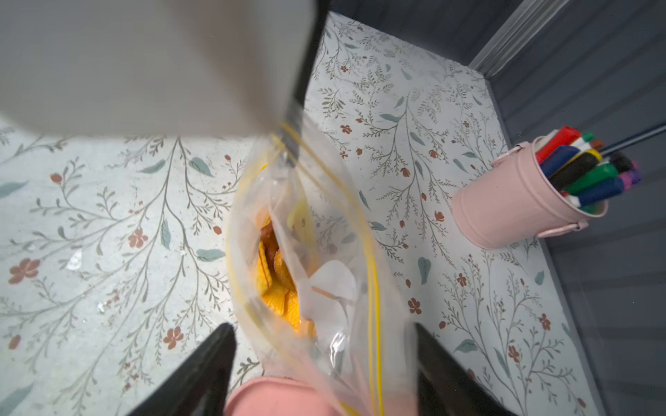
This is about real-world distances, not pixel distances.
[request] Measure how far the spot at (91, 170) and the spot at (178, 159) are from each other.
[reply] 7.3 cm.
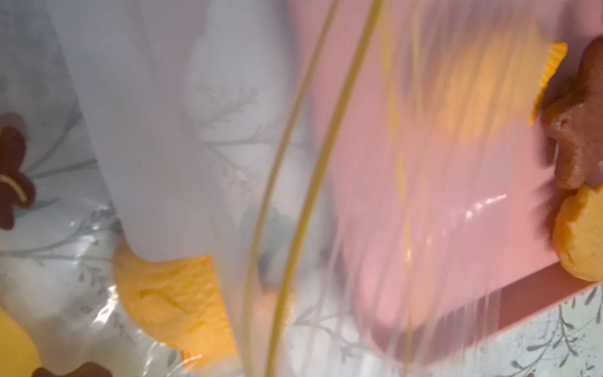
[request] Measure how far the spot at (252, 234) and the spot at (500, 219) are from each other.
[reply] 10.6 cm.
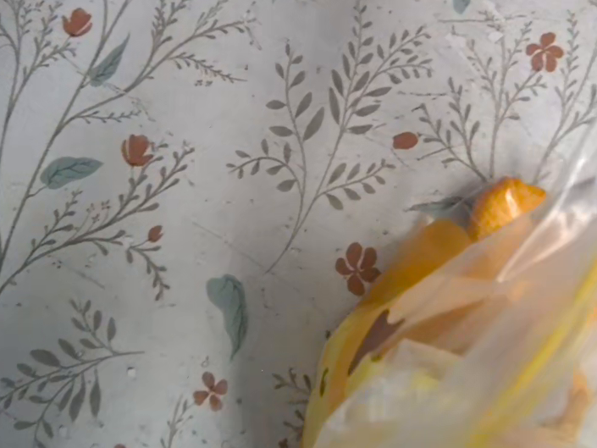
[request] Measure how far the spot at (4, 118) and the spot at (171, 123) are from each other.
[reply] 6.5 cm.
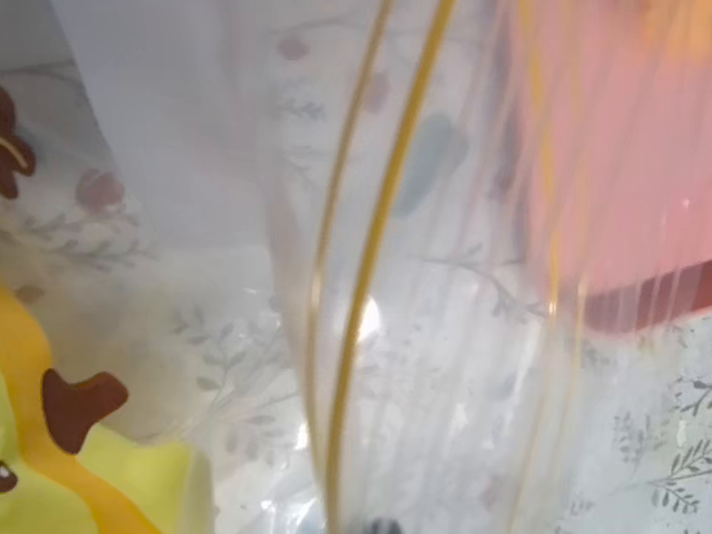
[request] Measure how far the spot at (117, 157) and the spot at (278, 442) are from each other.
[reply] 9.1 cm.
